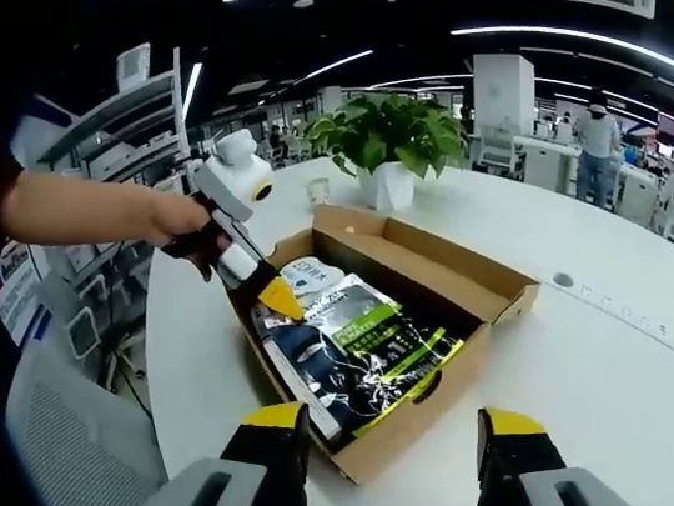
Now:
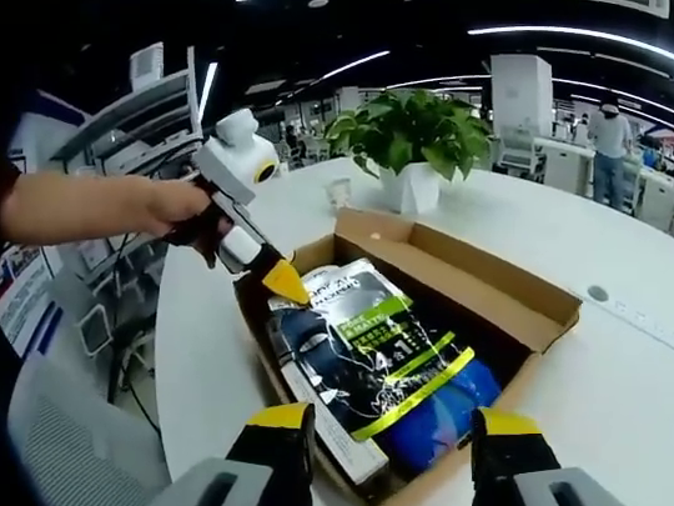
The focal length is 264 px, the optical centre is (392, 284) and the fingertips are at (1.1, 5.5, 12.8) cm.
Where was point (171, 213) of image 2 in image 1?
[173, 226]
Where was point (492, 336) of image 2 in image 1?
[454, 314]
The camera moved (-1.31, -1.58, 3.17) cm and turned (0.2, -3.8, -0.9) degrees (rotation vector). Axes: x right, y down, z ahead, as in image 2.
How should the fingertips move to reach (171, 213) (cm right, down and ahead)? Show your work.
In image 1: (173, 226)
Lens distortion: too large to triangulate
Depth by eye ≈ 17.5 cm
Right of the camera ≈ -20.6 cm
Down from the camera ≈ -6.7 cm
Offset = (right, down, depth) - fingertips = (-20.6, -6.7, 17.5) - (1.1, 5.5, 12.8) = (-21.7, -12.2, 4.7) cm
Would the fingertips close on that exact spot? no
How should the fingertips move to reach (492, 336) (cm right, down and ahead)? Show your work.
In image 1: (454, 314)
Lens distortion: too large to triangulate
Depth by eye ≈ 19.3 cm
Right of the camera ≈ 7.8 cm
Down from the camera ≈ 4.0 cm
Offset = (right, down, depth) - fingertips = (7.8, 4.0, 19.3) - (1.1, 5.5, 12.8) = (6.7, -1.5, 6.5) cm
Would the fingertips close on that exact spot? no
